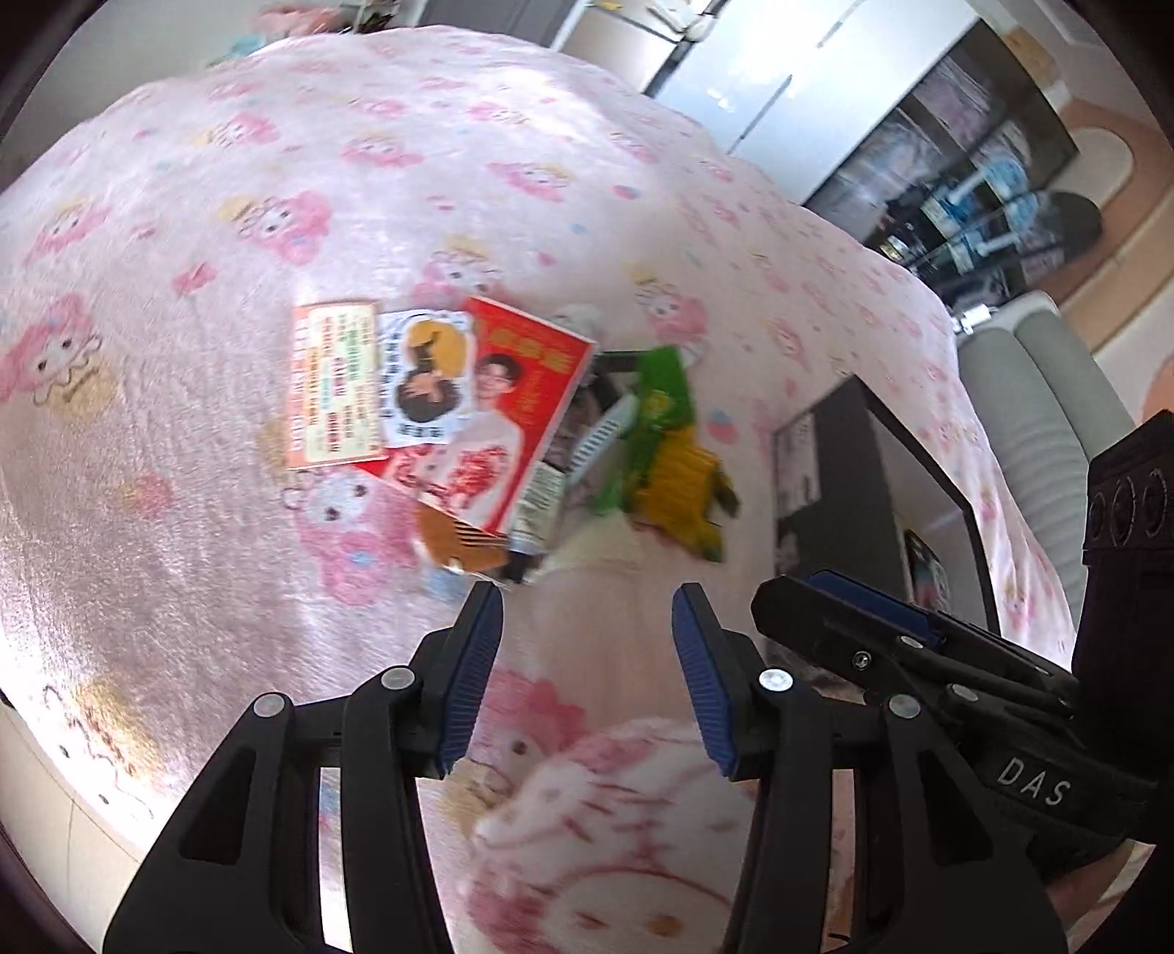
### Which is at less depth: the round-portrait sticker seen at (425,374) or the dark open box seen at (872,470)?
The round-portrait sticker

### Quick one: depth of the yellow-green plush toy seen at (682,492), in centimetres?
28.7 cm

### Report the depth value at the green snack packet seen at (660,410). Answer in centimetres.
28.9 cm

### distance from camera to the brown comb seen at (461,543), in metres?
0.225 m

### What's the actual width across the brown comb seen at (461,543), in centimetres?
2.5 cm

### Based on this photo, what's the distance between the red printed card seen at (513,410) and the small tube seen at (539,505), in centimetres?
5.7 cm

